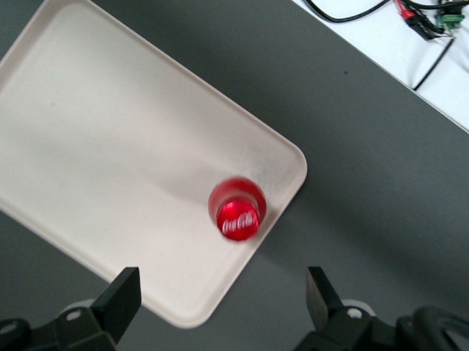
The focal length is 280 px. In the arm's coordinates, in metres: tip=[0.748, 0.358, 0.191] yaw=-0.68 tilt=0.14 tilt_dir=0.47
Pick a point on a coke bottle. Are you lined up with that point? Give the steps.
Coke bottle: at (237, 209)
Spot straight below the gripper: (221, 240)
Error right in the image ≈ 0.013 m
Error up in the image ≈ 0.026 m
Image right, in the arm's axes = (cos(yaw), sin(yaw)) = (cos(-0.68), sin(-0.68)) = (0.778, -0.629)
Image up, in the arm's axes = (-sin(yaw), cos(yaw)) = (0.629, 0.778)
Move = error right * image right + error up * image up = 0.013 * (0.778, -0.629) + 0.026 * (0.629, 0.778) = (0.026, 0.012) m
New position = tip + move = (0.748, 0.358) + (0.026, 0.012) = (0.774, 0.370) m
Distance to move = sqrt(0.026^2 + 0.012^2) = 0.029 m
Lined up (within 0.02 m)? 0.029 >= 0.02, so no
